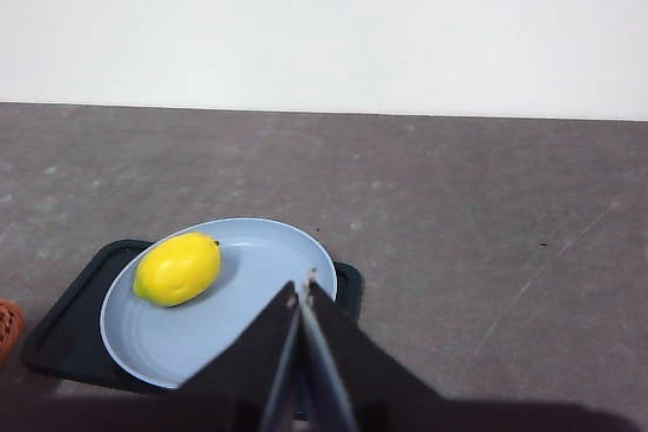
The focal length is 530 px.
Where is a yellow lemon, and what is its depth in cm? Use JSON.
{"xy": [177, 268], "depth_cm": 44.9}
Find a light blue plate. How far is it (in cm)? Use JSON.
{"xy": [256, 264], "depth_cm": 51.0}
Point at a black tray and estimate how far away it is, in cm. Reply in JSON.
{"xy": [72, 318], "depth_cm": 47.5}
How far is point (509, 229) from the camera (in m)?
0.55
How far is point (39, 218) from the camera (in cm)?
61.3
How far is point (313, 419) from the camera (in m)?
0.11
